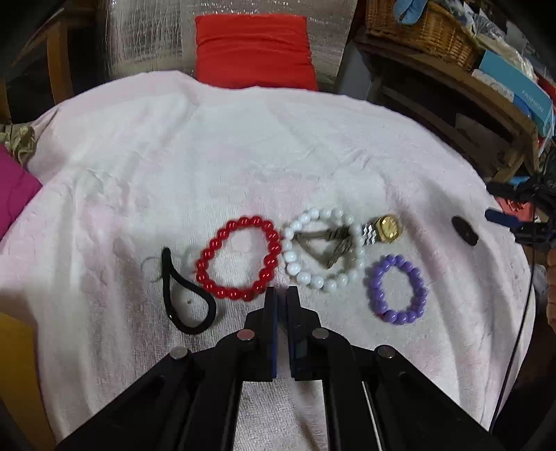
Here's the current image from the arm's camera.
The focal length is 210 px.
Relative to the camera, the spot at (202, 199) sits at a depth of 17.2 centimeters.
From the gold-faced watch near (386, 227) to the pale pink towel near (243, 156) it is 16.0 centimeters.
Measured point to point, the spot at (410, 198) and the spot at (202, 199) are 21.7 centimeters apart.
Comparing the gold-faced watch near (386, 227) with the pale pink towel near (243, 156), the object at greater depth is the pale pink towel.
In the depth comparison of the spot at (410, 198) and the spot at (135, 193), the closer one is the spot at (135, 193).
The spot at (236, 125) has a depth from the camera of 26.9 centimeters.
